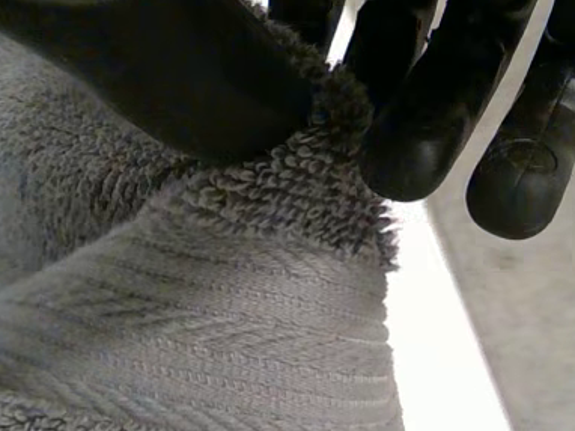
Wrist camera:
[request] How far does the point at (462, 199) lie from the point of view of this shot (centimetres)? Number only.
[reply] 74.1
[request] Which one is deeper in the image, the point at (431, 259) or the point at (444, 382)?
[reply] point at (431, 259)
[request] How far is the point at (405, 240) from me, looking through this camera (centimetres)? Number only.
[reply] 68.3
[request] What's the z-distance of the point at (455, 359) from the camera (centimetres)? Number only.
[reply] 65.4
